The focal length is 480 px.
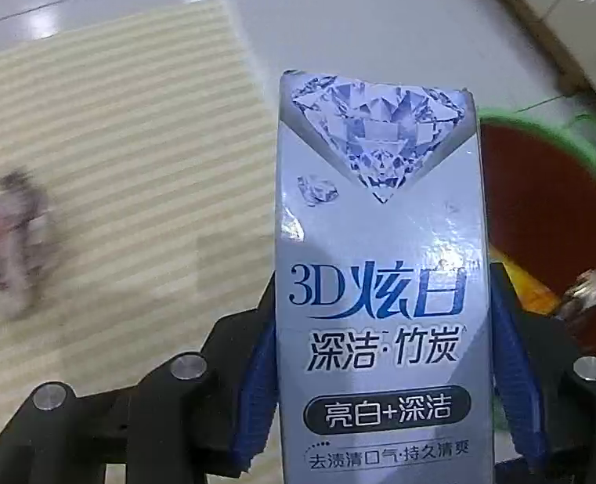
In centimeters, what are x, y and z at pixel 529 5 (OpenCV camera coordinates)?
(57.7, -59.2, 100.5)

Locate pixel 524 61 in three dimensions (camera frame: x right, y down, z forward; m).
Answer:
(0.559, -0.444, 1.039)

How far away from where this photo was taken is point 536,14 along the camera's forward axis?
100.0 centimetres

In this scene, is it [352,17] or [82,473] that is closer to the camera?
[82,473]

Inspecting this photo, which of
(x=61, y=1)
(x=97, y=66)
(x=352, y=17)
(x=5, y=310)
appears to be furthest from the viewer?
(x=352, y=17)

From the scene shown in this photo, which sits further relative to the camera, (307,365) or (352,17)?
(352,17)

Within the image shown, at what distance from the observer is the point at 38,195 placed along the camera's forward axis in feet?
0.792

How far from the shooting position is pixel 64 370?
0.239m

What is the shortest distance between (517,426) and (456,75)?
1025 mm

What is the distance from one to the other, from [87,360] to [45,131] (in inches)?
5.83

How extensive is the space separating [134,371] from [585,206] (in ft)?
1.188

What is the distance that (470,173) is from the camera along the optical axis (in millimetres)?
93

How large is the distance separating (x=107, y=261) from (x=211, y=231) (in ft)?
0.215

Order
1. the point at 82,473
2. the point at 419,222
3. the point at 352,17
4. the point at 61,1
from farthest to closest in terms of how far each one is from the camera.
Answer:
the point at 352,17, the point at 61,1, the point at 419,222, the point at 82,473

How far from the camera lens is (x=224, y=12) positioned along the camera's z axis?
345 mm

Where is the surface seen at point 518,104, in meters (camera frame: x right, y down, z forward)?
(0.501, -0.307, 0.979)

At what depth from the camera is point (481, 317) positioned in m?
0.092

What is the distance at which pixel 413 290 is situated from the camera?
9.0 cm

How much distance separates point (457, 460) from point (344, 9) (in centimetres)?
105.7

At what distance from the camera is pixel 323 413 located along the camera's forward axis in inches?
3.45

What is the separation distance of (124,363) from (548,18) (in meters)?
1.182

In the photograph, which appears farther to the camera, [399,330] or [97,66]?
[97,66]

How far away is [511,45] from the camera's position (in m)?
1.053
